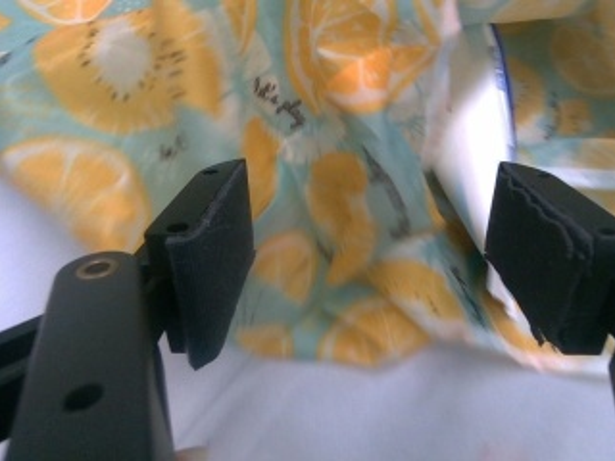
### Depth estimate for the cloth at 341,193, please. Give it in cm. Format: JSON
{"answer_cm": 16.9}

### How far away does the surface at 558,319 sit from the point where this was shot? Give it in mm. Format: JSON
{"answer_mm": 80}

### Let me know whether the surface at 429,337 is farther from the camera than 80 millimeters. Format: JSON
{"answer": true}

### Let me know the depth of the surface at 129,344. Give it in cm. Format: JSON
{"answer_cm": 6.0}

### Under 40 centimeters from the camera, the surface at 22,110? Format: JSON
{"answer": true}

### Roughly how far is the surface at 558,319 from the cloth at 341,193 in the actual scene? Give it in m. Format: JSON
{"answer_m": 0.102}

